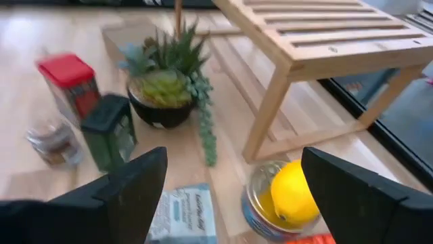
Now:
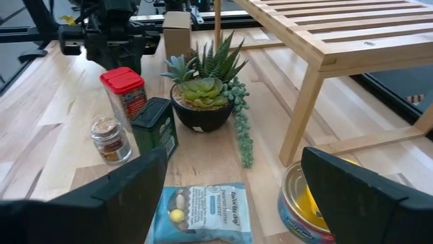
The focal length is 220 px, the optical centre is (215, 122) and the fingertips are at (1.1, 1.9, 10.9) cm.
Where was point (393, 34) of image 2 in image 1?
[352, 40]
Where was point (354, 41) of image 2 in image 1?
[319, 45]
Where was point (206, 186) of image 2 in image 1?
[170, 191]
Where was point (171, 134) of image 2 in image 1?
[129, 133]
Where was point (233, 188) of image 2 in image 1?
[197, 191]
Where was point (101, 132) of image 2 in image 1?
[42, 135]
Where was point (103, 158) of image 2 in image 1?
[46, 163]
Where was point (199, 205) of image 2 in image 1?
[163, 213]
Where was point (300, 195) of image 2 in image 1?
[262, 194]
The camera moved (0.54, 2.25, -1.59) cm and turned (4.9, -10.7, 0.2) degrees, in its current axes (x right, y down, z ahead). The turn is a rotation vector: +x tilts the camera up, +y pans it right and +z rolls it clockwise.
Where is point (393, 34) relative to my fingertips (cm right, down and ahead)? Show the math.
Same point in image 1: (352, 40)
Lens distortion: small
With the camera's turn undone = (352, 40) rotated by (-4.9, 10.7, -0.2) degrees = (411, 50)
Parallax in x = 411 − 393 = 18 px
Pixels from centre = 411 − 215 = 196 px
Depth = (focal length × move right − pixels from centre × move ahead) ÷ parallax = (220 × 0.54 − 196 × (-1.59)) ÷ 18 = (118.8 − (-311.64)) ÷ 18 = 430.44 ÷ 18 = 23.9 cm
Right of the camera ≈ 19.6 cm
Down from the camera ≈ -9.7 cm
From the fingertips = (right, down, depth) − fingertips = (19.6, -9.7, 23.9) − (1.1, 1.9, 10.9) = (18.5, -11.6, 13.0) cm
Between the fingers? no
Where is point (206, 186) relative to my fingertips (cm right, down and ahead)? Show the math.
Same point in image 1: (170, 191)
Lens distortion: small
With the camera's turn undone = (170, 191) rotated by (-4.9, 10.7, -0.2) degrees = (211, 211)
Parallax in y = 211 − 186 = 25 px
Pixels from centre = 211 − 122 = 89 px
Depth = (focal length × move down − pixels from centre × move ahead) ÷ parallax = (220 × 2.25 − 89 × (-1.59)) ÷ 25 = (495 − (-141.51)) ÷ 25 = 636.51 ÷ 25 = 25.5 cm
Right of the camera = (x − centre x) × depth ÷ focal length = (206 − 215) × 25.5 ÷ 220 = -1.0 cm
Down from the camera = (y − centre y) × depth ÷ focal length = (186 − 122) × 25.5 ÷ 220 = 7.4 cm
From the fingertips = (right, down, depth) − fingertips = (-1.0, 7.4, 25.5) − (1.1, 1.9, 10.9) = (-2.1, 5.5, 14.6) cm
Between the fingers? no
